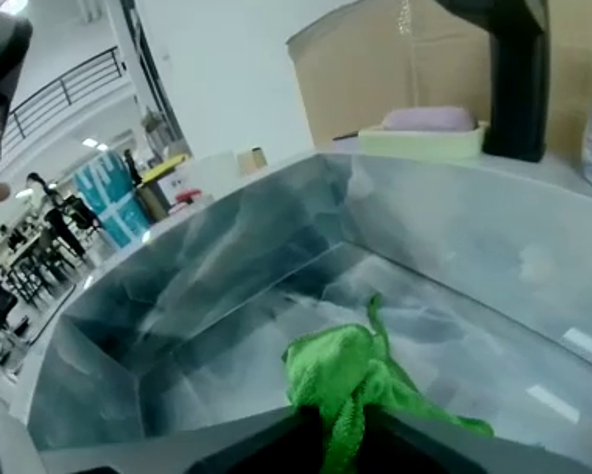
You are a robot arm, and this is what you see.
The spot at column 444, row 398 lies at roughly 4.9 in from the camera.
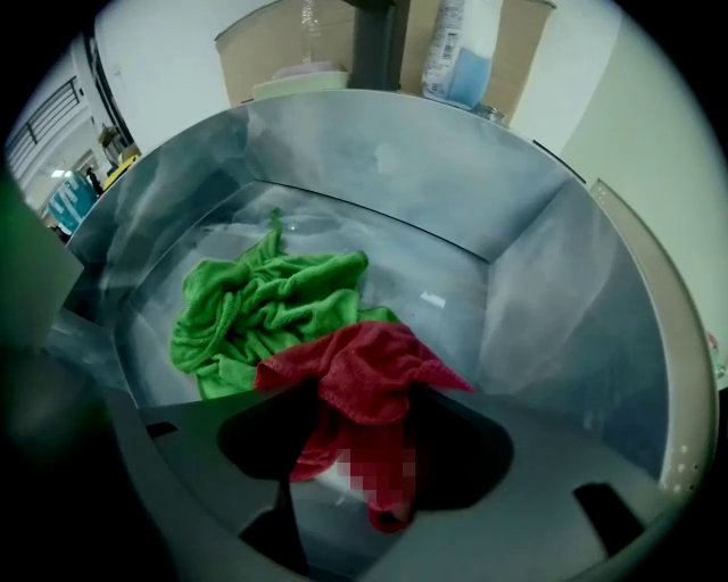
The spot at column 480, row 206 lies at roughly 5.3 in from the camera.
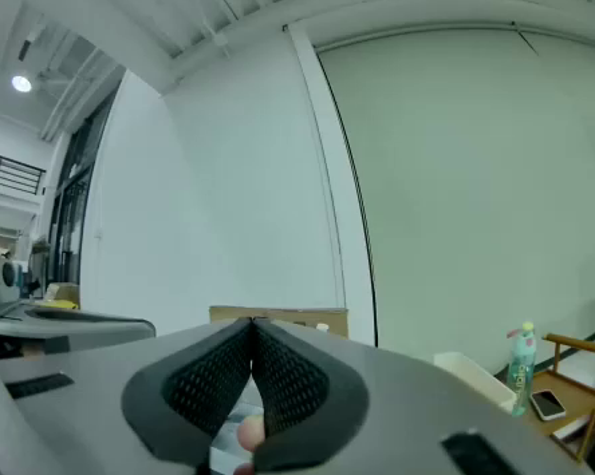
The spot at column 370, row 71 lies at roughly 40.5 in from the camera.
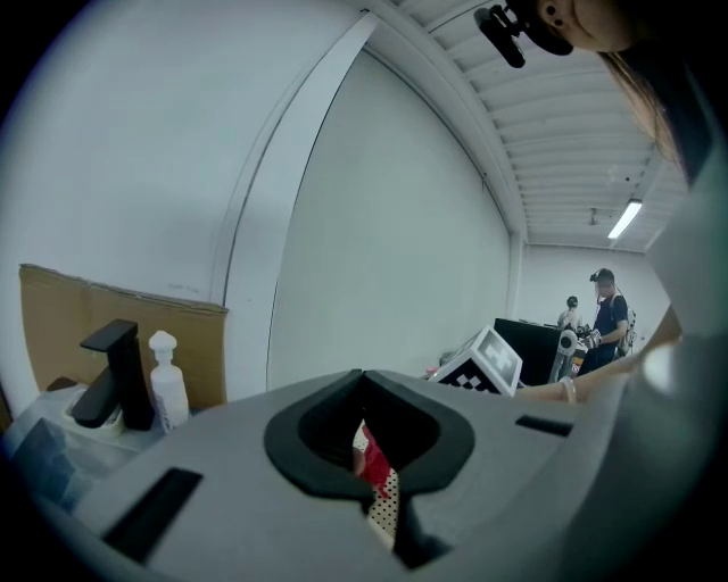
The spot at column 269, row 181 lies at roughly 11.4 in from the camera.
